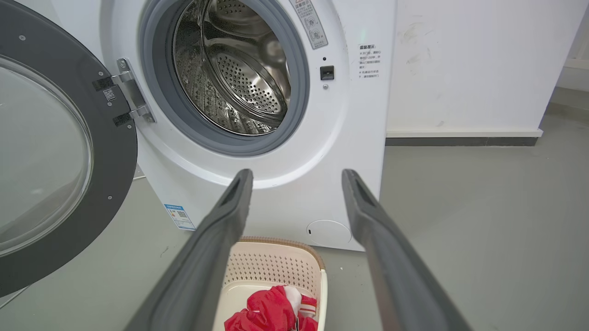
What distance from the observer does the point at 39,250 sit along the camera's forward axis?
37.9cm

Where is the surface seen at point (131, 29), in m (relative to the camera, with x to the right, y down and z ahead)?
(-0.299, -0.249, 0.412)

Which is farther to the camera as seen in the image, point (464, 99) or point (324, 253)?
point (464, 99)

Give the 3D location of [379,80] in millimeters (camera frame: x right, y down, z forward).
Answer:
(132, -125, 341)

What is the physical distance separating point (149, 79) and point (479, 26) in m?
0.99

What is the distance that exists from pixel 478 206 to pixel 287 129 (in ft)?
2.19

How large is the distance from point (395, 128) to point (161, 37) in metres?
0.89

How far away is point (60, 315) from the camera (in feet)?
1.90

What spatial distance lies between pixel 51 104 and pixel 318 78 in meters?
0.45

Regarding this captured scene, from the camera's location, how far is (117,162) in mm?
462

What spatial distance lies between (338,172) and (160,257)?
24.65 inches

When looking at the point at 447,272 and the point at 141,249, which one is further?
the point at 141,249

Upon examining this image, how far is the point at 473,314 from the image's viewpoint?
18.13 inches

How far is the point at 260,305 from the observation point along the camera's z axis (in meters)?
0.46

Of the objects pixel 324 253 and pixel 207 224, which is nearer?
pixel 207 224

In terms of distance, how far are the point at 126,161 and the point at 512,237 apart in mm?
975

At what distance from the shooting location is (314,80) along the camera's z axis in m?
0.39

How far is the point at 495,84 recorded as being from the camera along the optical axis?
795mm

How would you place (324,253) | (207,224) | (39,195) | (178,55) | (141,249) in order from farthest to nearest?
(141,249)
(324,253)
(178,55)
(39,195)
(207,224)

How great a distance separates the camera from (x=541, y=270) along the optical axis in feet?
1.65

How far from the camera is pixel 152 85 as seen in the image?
46.9 cm

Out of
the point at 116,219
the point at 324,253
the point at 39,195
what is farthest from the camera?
the point at 116,219

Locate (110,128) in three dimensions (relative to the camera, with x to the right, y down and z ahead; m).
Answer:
(-0.360, -0.069, 0.442)
